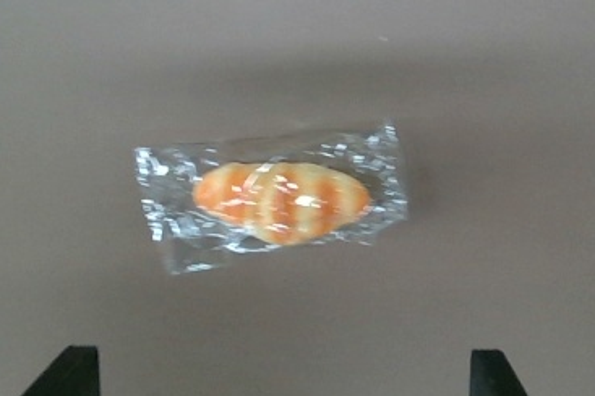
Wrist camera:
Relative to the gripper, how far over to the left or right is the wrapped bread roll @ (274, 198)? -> left 0.024m
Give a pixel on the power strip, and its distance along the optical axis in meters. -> no power strip visible
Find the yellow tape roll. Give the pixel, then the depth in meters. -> no yellow tape roll visible
